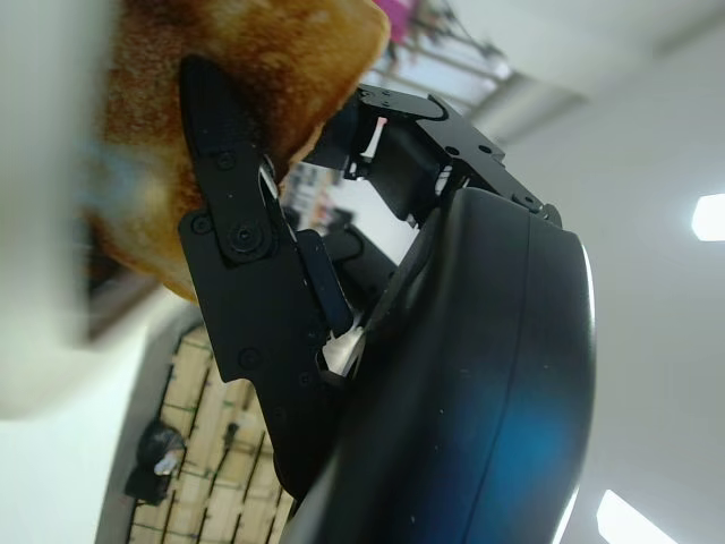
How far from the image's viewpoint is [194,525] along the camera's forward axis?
2.695 metres

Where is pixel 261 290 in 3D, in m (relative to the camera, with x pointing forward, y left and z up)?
(0.073, 0.019, -0.005)

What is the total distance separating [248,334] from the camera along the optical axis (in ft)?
0.231

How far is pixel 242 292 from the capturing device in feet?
0.238

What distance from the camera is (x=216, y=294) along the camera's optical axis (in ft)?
0.236

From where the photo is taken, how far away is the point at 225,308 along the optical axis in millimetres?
71

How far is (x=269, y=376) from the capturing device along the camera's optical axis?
0.225 feet

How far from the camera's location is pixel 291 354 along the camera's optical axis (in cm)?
7.0

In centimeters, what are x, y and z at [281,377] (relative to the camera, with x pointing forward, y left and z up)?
(6.9, 1.4, -2.3)

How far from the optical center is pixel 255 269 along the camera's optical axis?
7.4cm

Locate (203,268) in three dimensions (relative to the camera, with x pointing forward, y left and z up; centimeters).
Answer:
(7.3, 3.2, 0.0)

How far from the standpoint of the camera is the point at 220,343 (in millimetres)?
70
